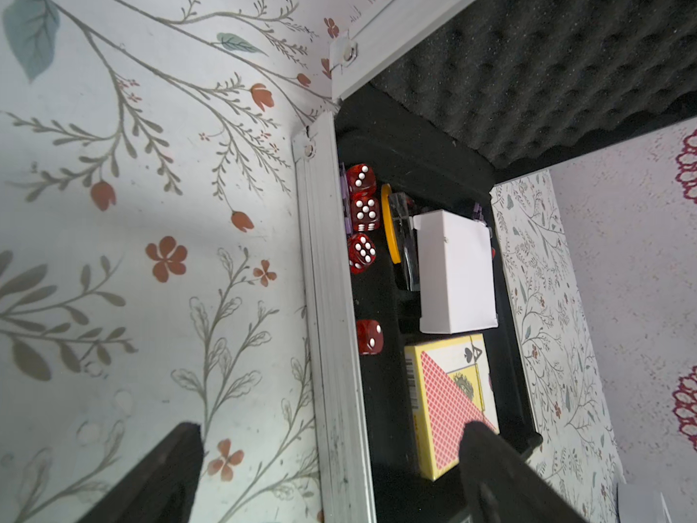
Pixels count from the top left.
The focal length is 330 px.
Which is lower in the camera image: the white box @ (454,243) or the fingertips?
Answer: The fingertips
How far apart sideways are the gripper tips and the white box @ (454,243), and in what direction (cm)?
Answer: Right by 7.3 centimeters
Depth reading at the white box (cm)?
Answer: 21.1 centimeters
